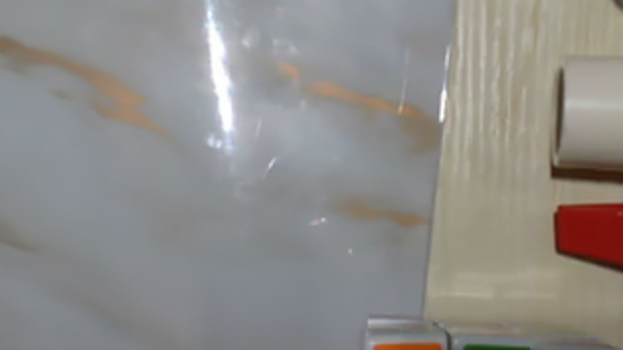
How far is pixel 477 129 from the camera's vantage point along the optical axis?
27.8 centimetres

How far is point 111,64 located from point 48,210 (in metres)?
0.073

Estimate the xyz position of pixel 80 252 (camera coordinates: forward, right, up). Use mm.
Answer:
(410, -106, -35)

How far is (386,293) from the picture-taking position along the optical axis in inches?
16.00

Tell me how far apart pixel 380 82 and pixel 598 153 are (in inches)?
6.81

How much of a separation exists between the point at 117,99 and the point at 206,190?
5.8 centimetres

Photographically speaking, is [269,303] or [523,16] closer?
[523,16]

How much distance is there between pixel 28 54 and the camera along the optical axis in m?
0.415

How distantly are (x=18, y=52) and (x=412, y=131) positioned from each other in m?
0.184

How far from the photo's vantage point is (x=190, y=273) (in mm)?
409

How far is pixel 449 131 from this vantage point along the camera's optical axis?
0.913 ft

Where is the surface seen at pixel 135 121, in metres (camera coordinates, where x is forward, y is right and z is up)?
(0.412, -0.081, 0.024)

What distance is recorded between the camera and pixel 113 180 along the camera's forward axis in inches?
16.20

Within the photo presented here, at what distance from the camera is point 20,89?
0.414 metres

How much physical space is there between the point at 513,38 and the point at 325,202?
6.01 inches

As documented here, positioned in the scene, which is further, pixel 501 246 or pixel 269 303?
pixel 269 303

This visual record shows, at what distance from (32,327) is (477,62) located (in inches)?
9.65

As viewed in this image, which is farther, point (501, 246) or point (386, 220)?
point (386, 220)

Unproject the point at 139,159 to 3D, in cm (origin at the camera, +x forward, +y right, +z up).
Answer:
(41.2, -7.9, 0.7)

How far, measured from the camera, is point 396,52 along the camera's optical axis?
0.411 metres

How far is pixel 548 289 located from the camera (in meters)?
0.275
